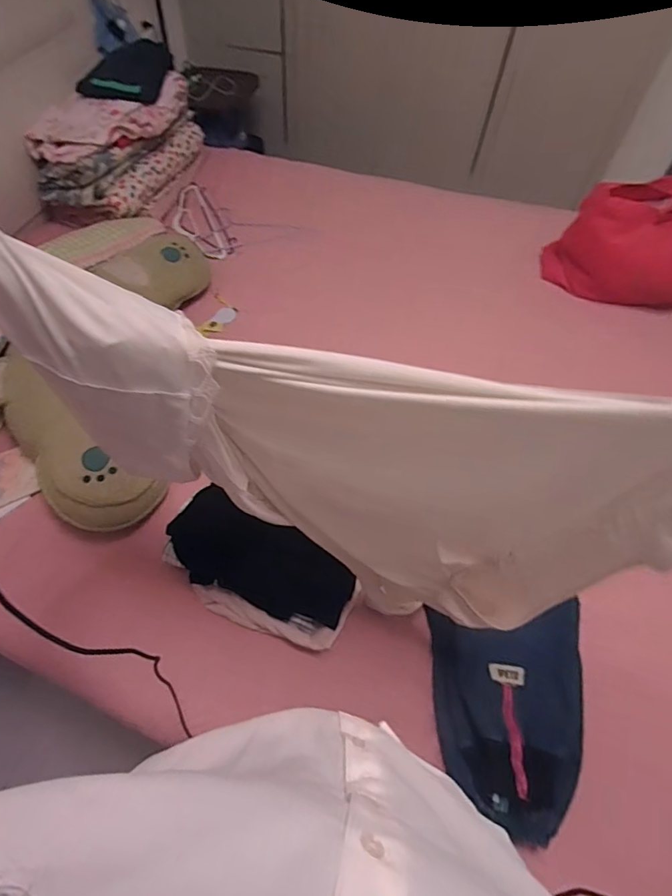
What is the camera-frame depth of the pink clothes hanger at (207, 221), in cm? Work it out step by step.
Opposite edges: (181, 188), (232, 254)
Actual size across the line of sight ≈ 27.2 cm
Apparent size = √((232 - 181)² + (254 - 188)²) = 83 px
Focal length ≈ 480 px
Distance from the camera = focal length · actual size / apparent size = 480 · 27.2 / 83 = 157.3 cm
